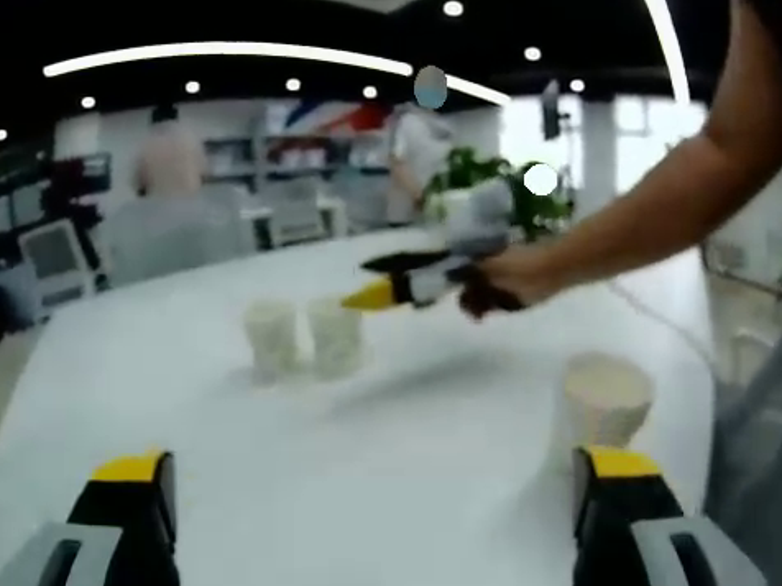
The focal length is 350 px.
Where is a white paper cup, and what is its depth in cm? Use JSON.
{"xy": [268, 319], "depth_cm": 38.8}
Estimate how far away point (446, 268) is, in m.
0.332
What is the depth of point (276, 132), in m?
5.000
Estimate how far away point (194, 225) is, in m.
1.009
